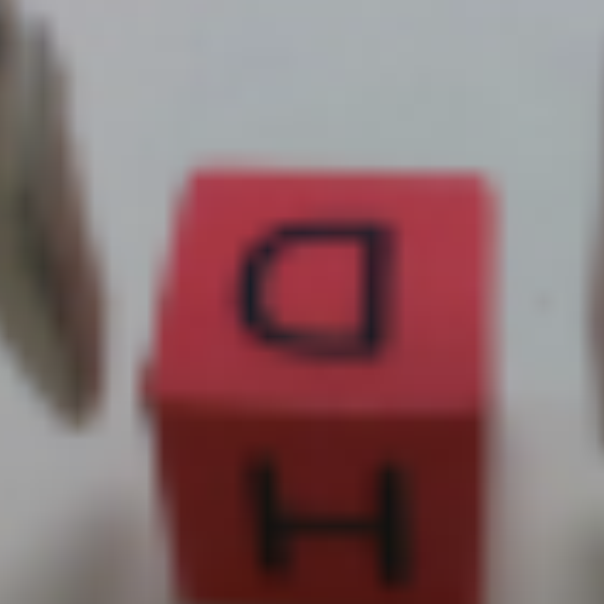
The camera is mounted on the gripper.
[request] what's the real distance the spot at column 215, row 112 to the spot at column 457, row 267
Use inches. Just the number.
[reply] 3.2
[request] Estimate the distance between the camera and the spot at column 250, row 163. Use inches. Just the number.
[reply] 9.5
[request] The spot at column 232, row 578 or the spot at column 215, row 112: which one is nearer the camera?
[reply] spot at column 232, row 578
[request] Of the spot at column 491, row 94 and the spot at column 25, row 595, which one is farther from the camera?
[reply] spot at column 491, row 94
[request] distance between the spot at column 491, row 94 and the spot at column 232, row 578 (inches)? Just the number.
[reply] 3.6
